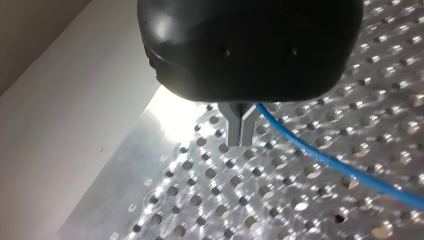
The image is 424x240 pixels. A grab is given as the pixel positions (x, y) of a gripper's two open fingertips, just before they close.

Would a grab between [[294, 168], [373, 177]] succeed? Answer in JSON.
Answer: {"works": false, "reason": "too_narrow"}

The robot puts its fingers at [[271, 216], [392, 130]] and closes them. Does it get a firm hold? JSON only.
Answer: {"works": false, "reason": "slips"}

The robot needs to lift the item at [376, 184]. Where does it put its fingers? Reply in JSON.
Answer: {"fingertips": [[261, 157], [421, 181]]}

